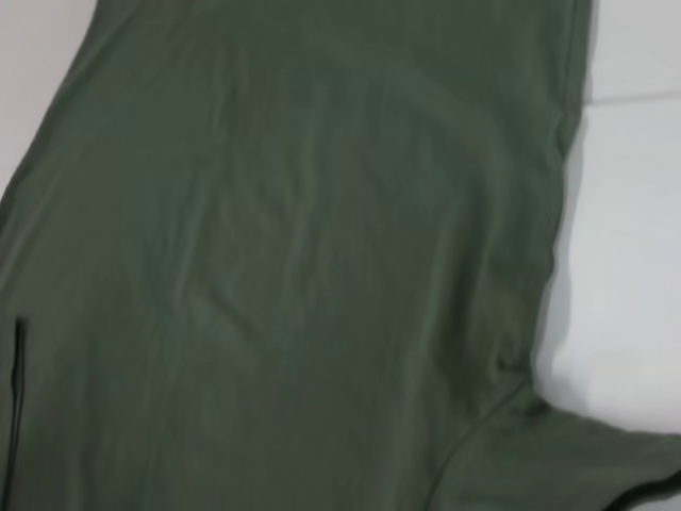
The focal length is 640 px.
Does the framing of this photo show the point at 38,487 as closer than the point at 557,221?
No

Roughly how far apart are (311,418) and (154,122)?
32.7 cm

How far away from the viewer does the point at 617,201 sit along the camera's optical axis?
330 millimetres

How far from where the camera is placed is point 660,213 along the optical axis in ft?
1.040

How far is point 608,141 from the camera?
0.348 metres

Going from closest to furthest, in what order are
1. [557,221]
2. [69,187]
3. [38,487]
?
[557,221]
[38,487]
[69,187]

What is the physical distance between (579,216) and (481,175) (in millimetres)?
63

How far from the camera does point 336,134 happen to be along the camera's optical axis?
44.7cm

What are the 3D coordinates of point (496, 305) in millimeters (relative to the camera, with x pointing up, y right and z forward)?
(-25, 77, 332)

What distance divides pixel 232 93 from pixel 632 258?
34.3 centimetres

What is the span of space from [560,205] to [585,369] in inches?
3.47

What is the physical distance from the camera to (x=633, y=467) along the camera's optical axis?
0.268 meters

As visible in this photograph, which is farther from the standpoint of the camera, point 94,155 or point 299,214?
point 94,155

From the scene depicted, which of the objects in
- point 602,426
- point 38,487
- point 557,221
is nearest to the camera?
point 602,426

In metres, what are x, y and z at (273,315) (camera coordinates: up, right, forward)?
(-0.036, -0.045, 0.399)

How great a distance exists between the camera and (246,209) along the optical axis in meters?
0.455

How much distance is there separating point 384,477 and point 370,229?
0.481ft

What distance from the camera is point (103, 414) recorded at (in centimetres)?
42.7

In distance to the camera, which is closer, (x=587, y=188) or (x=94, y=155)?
(x=587, y=188)

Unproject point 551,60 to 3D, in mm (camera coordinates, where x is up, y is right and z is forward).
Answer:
(118, 123, 388)

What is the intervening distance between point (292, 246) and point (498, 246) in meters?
0.138

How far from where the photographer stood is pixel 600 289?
313 mm

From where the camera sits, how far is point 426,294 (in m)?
0.351
